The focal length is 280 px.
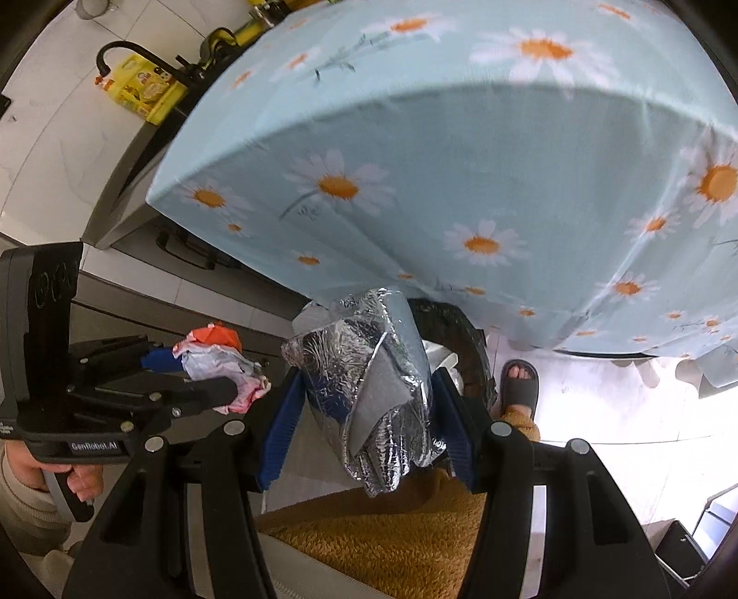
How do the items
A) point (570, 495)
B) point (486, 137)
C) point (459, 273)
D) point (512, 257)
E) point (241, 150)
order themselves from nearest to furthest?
point (570, 495), point (486, 137), point (241, 150), point (512, 257), point (459, 273)

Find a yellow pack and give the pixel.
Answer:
(142,92)

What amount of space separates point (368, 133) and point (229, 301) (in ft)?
2.93

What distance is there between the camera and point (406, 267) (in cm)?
25.7

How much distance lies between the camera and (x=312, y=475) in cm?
101.4

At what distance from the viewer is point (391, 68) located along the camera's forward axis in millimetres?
83

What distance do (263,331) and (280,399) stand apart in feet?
3.27

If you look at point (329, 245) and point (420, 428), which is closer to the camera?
point (420, 428)

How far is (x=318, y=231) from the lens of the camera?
221mm

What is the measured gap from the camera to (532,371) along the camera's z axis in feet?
2.41

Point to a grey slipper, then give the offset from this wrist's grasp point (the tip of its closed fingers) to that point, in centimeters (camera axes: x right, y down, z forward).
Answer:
(517,392), offset (43.7, 21.3, 58.4)

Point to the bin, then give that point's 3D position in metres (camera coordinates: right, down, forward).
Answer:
[461,331], at (0.128, 0.035, 0.365)

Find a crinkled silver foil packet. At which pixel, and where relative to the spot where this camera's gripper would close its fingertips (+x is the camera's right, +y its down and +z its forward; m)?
[369, 368], offset (0.000, -0.014, -0.029)

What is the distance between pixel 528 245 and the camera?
0.513ft

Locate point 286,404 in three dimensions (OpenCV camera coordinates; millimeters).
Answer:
(-28, 34, 92)

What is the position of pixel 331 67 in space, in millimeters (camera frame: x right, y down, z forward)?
(-17, -119, 104)

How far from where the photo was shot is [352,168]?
0.424 feet

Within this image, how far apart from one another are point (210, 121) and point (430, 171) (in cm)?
17.9

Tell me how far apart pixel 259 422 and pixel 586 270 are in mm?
216

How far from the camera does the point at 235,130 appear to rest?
4.99 inches

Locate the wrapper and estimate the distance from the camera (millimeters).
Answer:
[217,363], 190 millimeters

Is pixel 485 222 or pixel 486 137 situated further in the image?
pixel 485 222
